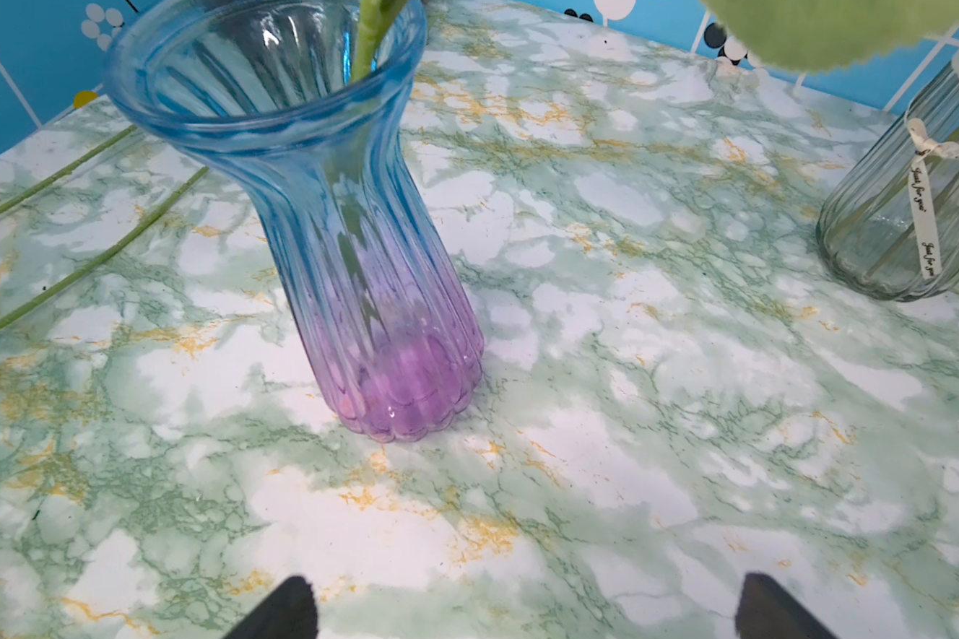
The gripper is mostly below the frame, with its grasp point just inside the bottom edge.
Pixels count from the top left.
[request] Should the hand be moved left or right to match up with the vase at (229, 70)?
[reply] To line up with the vase at (229, 70), the gripper must shift left.
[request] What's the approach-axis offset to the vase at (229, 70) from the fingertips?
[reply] Along the tool axis, the vase at (229, 70) sits beyond the tool tip by 14.6 centimetres.
